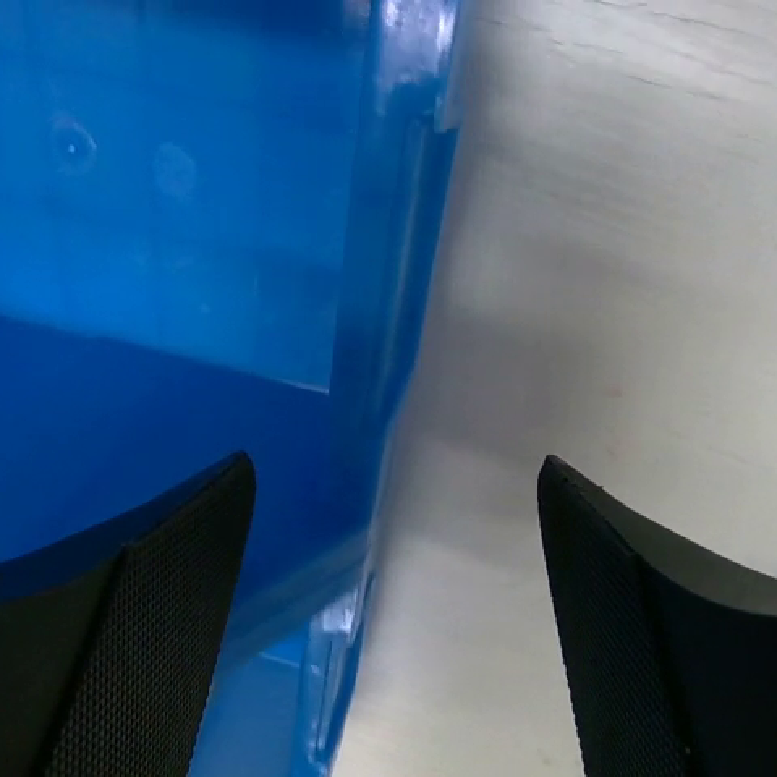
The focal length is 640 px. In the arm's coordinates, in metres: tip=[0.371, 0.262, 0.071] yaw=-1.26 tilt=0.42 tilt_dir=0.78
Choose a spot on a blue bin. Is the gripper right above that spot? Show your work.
Blue bin: at (174, 201)
Spot straight below the gripper: (439, 360)
Offset right in the picture ≈ -0.078 m
Offset up in the picture ≈ 0.047 m
Picture right, in the arm's axes = (cos(yaw), sin(yaw)) = (cos(-1.26), sin(-1.26)) = (0.306, -0.952)
Picture up, in the arm's axes = (-sin(yaw), cos(yaw)) = (0.952, 0.306)
Move = offset right × picture right + offset up × picture up = -0.078 × (0.306, -0.952) + 0.047 × (0.952, 0.306) = (0.021, 0.089) m
New position = tip + move = (0.371, 0.262) + (0.021, 0.089) = (0.392, 0.351) m
Length of the move = √(0.021² + 0.089²) = 0.091 m
Lined up (within 0.02 m)? 0.091 ≥ 0.02, so no
